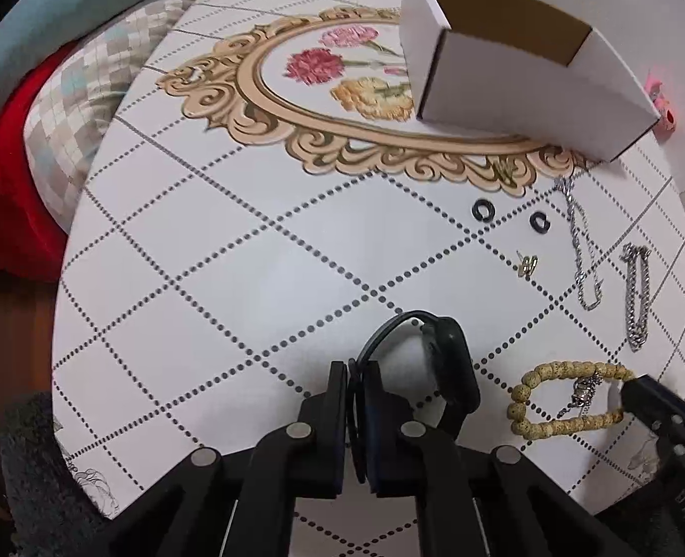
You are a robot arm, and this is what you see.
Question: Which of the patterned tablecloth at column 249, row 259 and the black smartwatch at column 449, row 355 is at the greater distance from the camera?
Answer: the patterned tablecloth

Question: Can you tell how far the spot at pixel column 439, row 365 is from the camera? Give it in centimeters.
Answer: about 10.7 cm

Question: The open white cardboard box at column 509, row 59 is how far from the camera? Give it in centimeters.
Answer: about 11.1 cm

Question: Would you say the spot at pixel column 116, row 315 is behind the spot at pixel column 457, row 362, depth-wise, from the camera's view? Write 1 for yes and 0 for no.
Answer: 1

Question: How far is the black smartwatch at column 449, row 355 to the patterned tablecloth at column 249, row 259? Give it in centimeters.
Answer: about 10.3 cm

